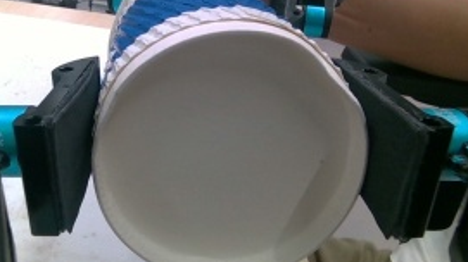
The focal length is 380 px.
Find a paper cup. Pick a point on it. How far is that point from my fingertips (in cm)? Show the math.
Where the fingertips would meet: pixel (211, 105), depth: about 11.4 cm
Paper cup: pixel (232, 143), depth: about 8.1 cm
Forward = object depth - fingertip depth = 8.1 - 11.4 = -3.3 cm
Right of the fingertips: about 0.2 cm
Down from the fingertips: about 0.6 cm
Distance = sqrt(forward^2 + right^2 + down^2) = sqrt((-3.3)^2 + 0.2^2 + 0.6^2) = 3.4 cm
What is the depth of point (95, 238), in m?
0.216
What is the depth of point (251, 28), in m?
0.069
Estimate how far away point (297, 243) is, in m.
0.086
